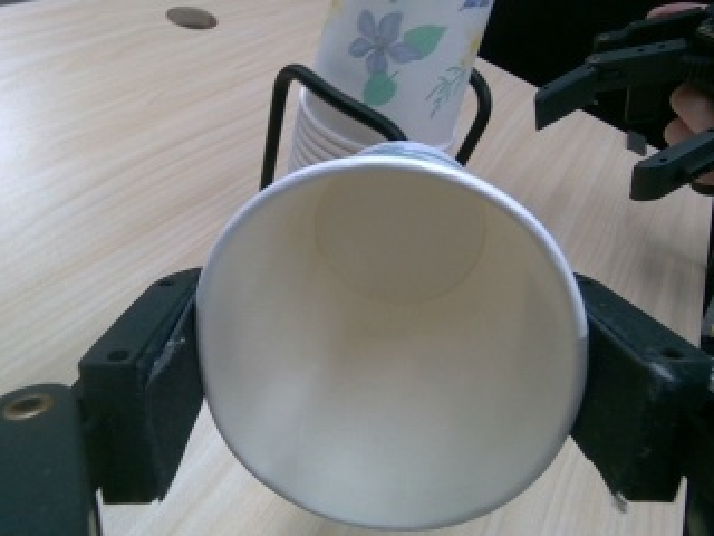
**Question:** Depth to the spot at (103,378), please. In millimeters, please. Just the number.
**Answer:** 63

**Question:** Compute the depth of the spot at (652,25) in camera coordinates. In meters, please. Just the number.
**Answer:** 0.288

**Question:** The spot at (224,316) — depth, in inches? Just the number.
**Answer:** 3.4

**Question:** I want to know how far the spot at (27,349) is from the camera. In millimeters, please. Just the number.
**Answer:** 212

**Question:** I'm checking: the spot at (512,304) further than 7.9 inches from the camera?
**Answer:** No.

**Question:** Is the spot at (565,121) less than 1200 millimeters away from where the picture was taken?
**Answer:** Yes.

